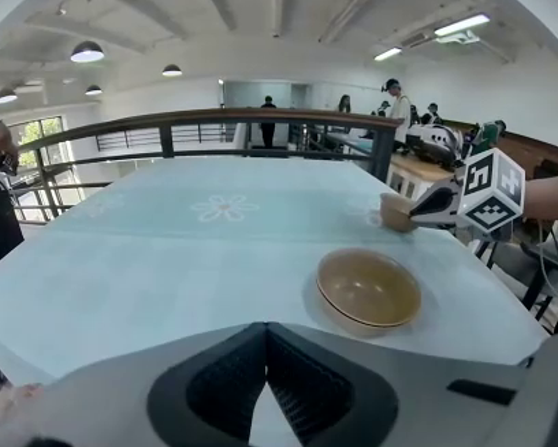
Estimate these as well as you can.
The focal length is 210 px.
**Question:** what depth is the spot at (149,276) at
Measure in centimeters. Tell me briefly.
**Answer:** The spot at (149,276) has a depth from the camera of 26.3 cm.

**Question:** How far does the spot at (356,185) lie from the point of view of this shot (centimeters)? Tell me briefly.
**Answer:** From the viewpoint of this photo, the spot at (356,185) is 68.1 cm away.

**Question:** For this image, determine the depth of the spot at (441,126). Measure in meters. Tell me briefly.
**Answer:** The spot at (441,126) sits 1.223 m from the camera.

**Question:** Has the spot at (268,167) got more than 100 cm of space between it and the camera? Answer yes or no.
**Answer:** no

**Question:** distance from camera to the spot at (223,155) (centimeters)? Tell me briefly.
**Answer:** The estimated depth of the spot at (223,155) from the camera is 112.3 cm.

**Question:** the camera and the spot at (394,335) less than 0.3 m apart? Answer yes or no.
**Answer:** yes

